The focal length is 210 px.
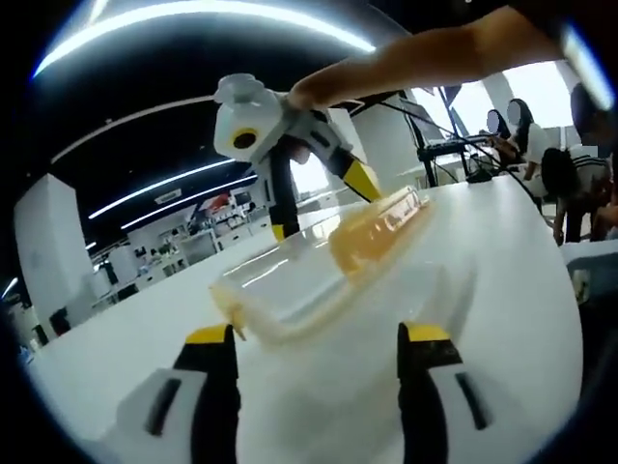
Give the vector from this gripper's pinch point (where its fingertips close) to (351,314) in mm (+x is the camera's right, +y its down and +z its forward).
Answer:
(36, 25, 47)

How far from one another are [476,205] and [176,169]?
5109 millimetres

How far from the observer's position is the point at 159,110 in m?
1.783

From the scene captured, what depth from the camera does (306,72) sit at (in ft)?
8.837

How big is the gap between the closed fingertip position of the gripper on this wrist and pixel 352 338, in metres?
0.048

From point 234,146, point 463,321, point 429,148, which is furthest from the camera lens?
point 429,148

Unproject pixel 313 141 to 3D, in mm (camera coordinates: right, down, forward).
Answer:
(0, -86, 182)

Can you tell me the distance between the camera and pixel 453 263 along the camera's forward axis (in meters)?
0.174

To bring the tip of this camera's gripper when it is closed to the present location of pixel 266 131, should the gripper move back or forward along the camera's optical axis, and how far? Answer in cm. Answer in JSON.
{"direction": "forward", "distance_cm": 4.9}

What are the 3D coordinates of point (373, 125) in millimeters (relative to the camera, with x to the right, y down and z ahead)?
(1636, -2911, 4884)

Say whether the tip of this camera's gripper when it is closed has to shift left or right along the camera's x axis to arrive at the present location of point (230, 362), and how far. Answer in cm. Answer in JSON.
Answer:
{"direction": "left", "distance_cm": 3.8}

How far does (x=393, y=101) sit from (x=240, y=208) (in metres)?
4.966

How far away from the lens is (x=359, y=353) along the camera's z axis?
121 millimetres

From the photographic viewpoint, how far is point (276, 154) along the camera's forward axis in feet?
0.714

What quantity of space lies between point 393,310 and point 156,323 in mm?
408

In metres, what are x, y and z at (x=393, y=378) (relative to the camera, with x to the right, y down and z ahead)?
(0.047, 0.086, 0.089)

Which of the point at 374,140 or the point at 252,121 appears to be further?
the point at 374,140

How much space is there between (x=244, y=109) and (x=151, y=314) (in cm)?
48.4

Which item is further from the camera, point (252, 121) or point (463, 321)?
point (252, 121)

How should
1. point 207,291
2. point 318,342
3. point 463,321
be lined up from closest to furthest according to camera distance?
point 463,321 → point 318,342 → point 207,291

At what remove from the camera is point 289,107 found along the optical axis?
176 millimetres

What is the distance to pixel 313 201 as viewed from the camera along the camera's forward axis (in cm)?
316.4

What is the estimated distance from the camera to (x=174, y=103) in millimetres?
1844

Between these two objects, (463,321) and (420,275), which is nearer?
(463,321)

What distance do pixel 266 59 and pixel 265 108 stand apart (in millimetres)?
2978

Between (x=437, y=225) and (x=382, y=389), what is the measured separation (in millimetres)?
279

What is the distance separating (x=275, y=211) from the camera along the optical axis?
0.232 metres
